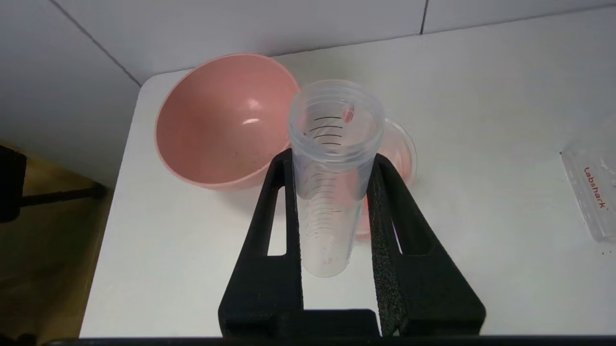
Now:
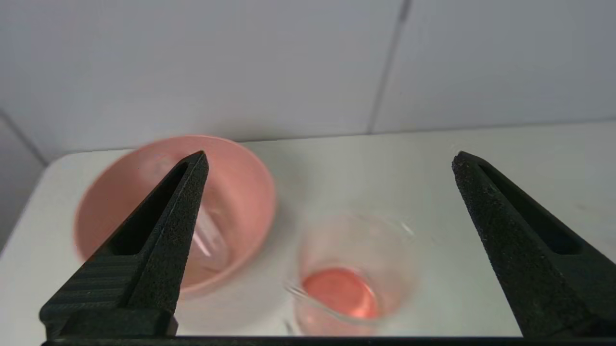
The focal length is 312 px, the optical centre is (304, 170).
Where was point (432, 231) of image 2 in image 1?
[468, 138]
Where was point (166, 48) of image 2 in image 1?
out of view
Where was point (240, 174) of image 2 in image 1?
[279, 87]
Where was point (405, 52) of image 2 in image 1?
out of view
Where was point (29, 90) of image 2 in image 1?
[112, 25]
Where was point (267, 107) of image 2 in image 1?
[307, 17]
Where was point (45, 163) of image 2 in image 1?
[140, 85]
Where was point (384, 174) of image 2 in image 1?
[428, 80]
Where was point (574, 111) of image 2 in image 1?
out of view
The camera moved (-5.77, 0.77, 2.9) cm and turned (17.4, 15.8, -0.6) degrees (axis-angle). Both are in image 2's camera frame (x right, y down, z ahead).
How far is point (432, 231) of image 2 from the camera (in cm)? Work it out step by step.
Same point in image 1: (468, 138)
Lens distortion: small
With the camera's turn undone = (468, 138) rotated by (-17.4, -15.8, 0.6) degrees = (371, 234)
Shift in x = 371 - 432 = -61 px
Pixels from centre = 371 - 304 = 67 px
Depth = (focal length × move right - pixels from centre × move ahead) / shift = (312 × (-5.77) - 67 × 2.9) / (-61) = (-1800.24 - 194.3) / (-61) = -1994.54 / (-61) = 32.7 cm
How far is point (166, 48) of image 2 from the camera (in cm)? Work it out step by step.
Same point in image 1: out of view, so can't triangulate
Depth by eye ≈ 28.4 cm
